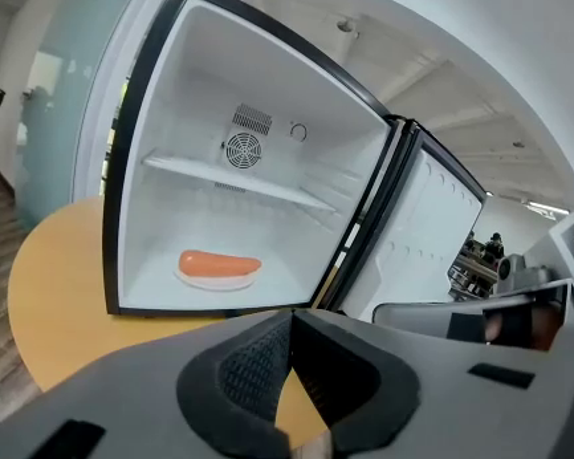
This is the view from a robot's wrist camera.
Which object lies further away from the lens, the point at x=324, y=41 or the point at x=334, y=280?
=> The point at x=324, y=41.
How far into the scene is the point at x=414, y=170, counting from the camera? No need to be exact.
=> 33 cm.
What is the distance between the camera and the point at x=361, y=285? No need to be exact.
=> 41 cm.
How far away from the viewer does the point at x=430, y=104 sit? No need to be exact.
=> 285 cm.
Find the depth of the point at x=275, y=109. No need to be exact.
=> 41 cm.
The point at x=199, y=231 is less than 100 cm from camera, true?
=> Yes.
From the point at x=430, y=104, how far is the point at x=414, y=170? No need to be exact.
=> 417 cm.
